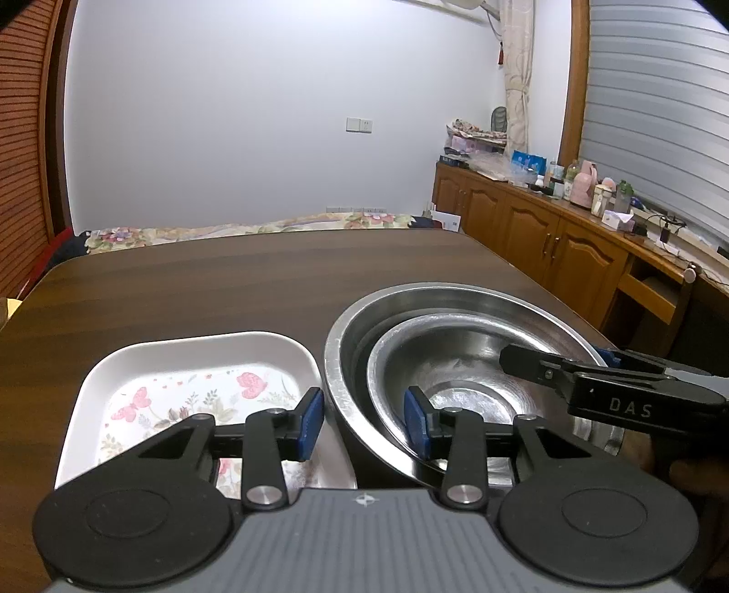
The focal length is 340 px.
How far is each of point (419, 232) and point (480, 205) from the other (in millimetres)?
1414

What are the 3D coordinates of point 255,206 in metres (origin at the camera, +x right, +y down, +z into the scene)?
(-0.695, -0.683, 1.944)

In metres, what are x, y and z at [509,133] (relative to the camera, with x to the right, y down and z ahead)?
(0.877, -1.137, 1.744)

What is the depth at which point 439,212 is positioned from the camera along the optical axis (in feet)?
6.718

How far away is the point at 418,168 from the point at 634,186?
1382 mm

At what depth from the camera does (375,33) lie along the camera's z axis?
1536 mm

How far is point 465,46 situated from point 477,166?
3.213 feet

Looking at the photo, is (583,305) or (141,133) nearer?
(583,305)

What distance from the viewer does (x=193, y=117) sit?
4.980 feet

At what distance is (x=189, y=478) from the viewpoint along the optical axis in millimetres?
61

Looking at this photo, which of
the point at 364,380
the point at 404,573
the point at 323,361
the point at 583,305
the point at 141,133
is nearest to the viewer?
the point at 404,573

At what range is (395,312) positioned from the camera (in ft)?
0.729

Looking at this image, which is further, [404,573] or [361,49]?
[361,49]

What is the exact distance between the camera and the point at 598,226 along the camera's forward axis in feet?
3.461

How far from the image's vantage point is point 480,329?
8.87 inches

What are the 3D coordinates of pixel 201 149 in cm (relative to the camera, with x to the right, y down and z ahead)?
(-97.6, -98.5, 164.3)

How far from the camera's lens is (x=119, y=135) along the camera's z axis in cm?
139.1

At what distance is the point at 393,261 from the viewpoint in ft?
1.388

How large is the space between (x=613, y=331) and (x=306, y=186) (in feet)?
6.054

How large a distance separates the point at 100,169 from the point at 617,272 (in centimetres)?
270.4

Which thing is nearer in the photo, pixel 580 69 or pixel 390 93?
pixel 580 69

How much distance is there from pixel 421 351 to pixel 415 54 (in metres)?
2.243

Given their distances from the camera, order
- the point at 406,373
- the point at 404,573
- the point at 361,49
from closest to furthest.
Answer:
the point at 404,573 → the point at 406,373 → the point at 361,49
